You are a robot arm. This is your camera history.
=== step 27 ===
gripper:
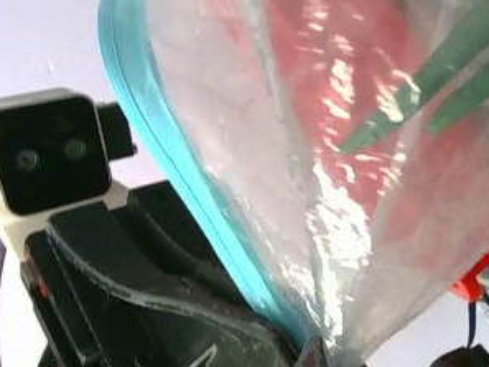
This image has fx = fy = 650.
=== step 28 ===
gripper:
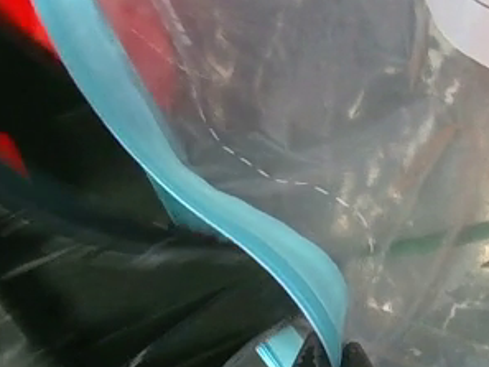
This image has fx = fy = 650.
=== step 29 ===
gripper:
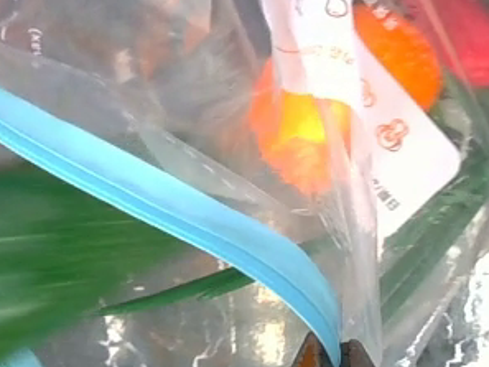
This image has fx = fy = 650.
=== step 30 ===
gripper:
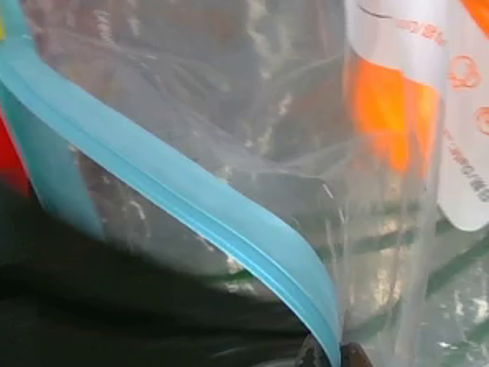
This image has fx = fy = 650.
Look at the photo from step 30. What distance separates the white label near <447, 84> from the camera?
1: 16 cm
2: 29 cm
2
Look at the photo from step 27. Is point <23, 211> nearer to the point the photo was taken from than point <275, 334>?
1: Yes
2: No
2
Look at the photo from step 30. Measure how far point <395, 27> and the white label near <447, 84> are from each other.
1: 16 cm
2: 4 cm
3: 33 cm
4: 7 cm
2
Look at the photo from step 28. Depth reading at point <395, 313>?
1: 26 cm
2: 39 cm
2
